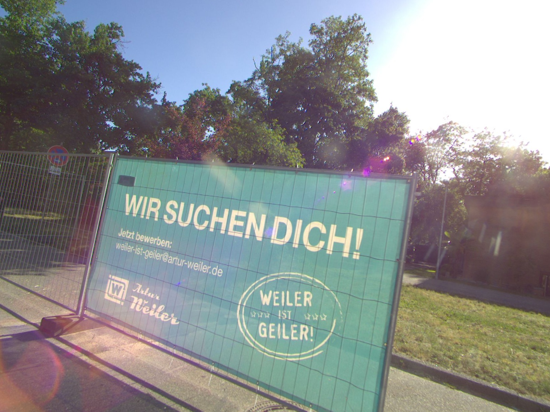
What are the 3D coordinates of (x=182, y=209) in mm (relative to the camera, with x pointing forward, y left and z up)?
(3520, 934, -38)

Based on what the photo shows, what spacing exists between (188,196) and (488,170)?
55.3 metres

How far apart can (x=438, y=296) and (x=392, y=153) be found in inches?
579

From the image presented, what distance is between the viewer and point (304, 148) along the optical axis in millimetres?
20683

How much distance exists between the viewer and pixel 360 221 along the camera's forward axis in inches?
101

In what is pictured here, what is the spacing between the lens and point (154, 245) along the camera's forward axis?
3.63 meters

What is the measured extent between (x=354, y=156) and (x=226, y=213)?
20.0 metres

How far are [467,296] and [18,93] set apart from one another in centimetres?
2314

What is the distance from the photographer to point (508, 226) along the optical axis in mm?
18688

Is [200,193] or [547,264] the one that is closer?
[200,193]

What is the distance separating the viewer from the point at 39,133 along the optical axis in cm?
2332

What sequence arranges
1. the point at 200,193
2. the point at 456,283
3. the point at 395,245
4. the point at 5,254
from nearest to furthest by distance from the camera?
1. the point at 395,245
2. the point at 200,193
3. the point at 5,254
4. the point at 456,283

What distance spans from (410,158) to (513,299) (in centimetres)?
3034

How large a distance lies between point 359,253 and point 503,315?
330 inches

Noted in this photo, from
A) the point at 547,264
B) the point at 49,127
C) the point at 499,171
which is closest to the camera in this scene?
the point at 547,264

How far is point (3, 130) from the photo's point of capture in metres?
23.0

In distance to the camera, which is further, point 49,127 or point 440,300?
point 49,127

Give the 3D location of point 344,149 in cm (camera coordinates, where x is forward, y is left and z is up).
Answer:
(2226, -462, 360)

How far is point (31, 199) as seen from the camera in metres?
22.2

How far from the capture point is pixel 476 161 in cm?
4666

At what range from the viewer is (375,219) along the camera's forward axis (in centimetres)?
251

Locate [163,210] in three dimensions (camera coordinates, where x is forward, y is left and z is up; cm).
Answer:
(366, 117, -5)
